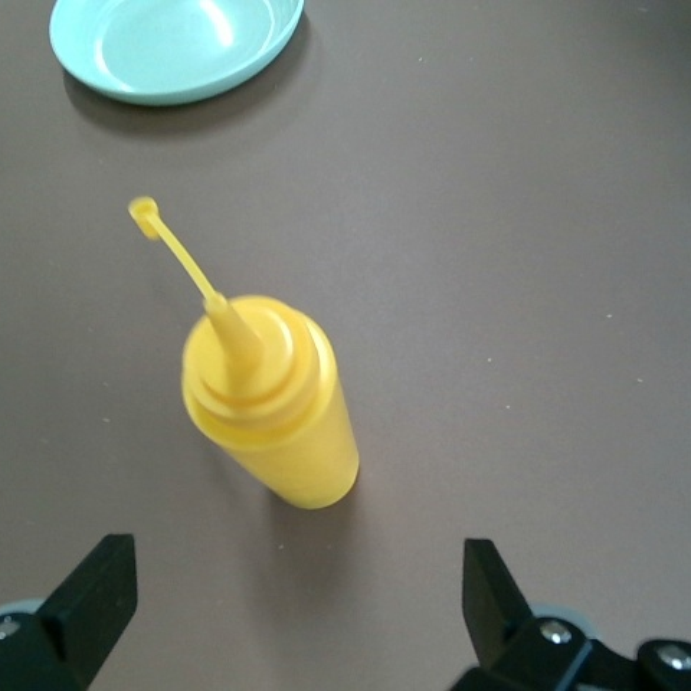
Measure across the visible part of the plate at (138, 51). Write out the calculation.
Actual size: about 17.6 cm
Opposite edges: (55, 52), (278, 52)
Size in pixels = 278 - 55 = 223 px
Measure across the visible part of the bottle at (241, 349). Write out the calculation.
Actual size: about 4.3 cm
Opposite edges: (182, 366), (318, 327)
Size in pixels = sqrt((318 - 182)^2 + (366 - 327)^2) = 141 px
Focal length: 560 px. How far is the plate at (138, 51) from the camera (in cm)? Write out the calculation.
Depth = focal length * actual size / size in pixels = 560 * 17.6 / 223 = 44.2 cm
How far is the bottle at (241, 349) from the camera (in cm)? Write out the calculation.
Depth = focal length * actual size / size in pixels = 560 * 4.3 / 141 = 17.1 cm
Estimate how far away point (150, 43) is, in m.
0.44
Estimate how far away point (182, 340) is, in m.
0.34
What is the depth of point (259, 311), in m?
0.17
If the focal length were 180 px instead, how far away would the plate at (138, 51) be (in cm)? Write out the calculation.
Depth = focal length * actual size / size in pixels = 180 * 17.6 / 223 = 14.2 cm
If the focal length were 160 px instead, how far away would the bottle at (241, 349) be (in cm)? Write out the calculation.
Depth = focal length * actual size / size in pixels = 160 * 4.3 / 141 = 4.9 cm
